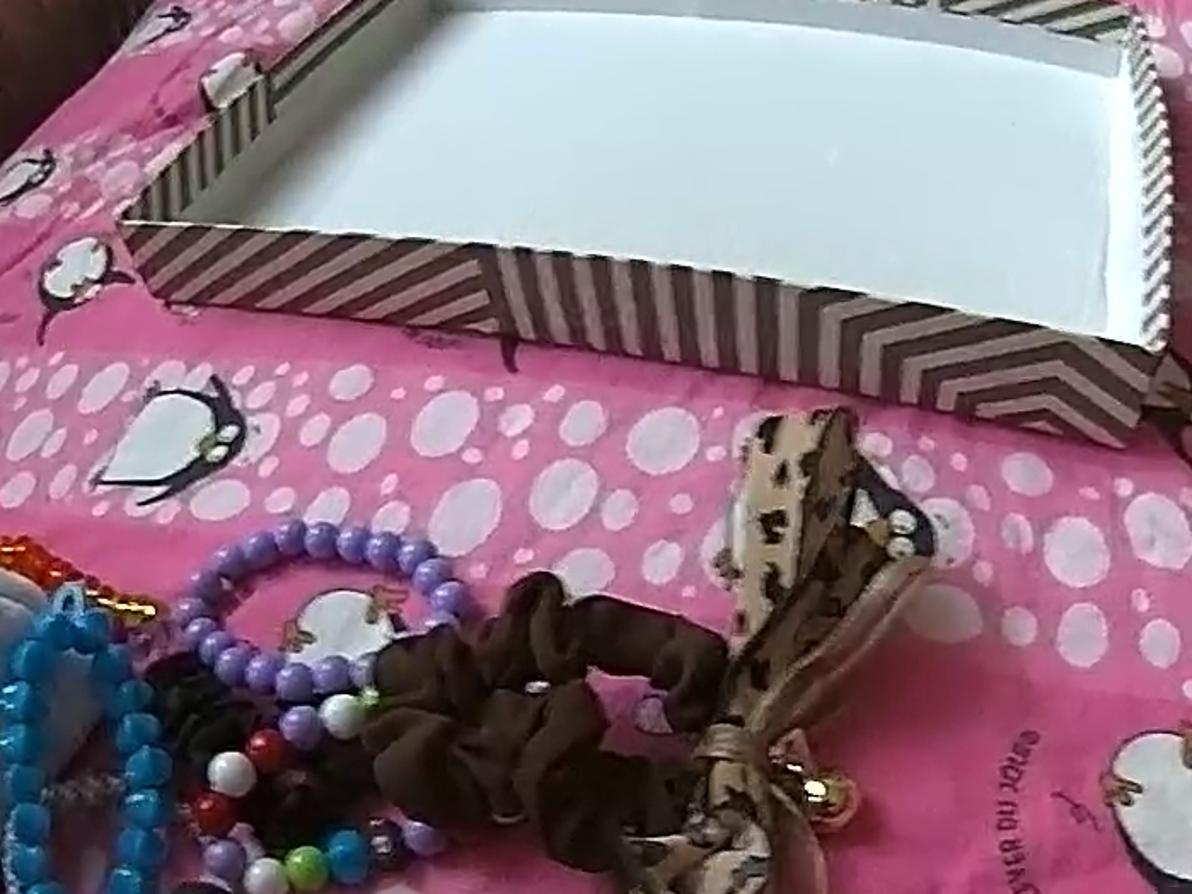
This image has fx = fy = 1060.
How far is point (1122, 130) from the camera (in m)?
0.344
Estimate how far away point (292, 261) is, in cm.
29.6
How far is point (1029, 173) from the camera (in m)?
0.333
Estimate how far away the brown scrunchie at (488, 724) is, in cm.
20.3
